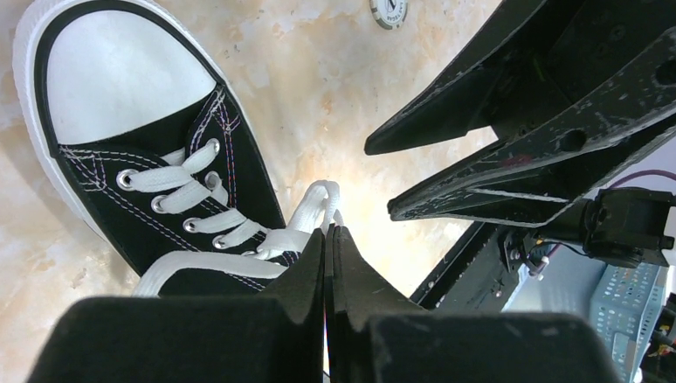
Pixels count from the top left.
lens-to-spot at pixel (564, 251) distance (cm) ... 64.9
distance from camera to the spot at pixel (587, 3) (cm) ... 14.9
camera range to the spot at pixel (140, 1) (cm) ... 14.6
the spot at pixel (148, 96) distance from lens (cm) ... 15.1
the spot at pixel (506, 85) to the spot at pixel (217, 157) dist (cm) ... 14.7
Distance (the spot at pixel (564, 251), the spot at pixel (587, 3)) (cm) ... 60.5
measured depth of the spot at pixel (58, 153) (cm) ... 14.1
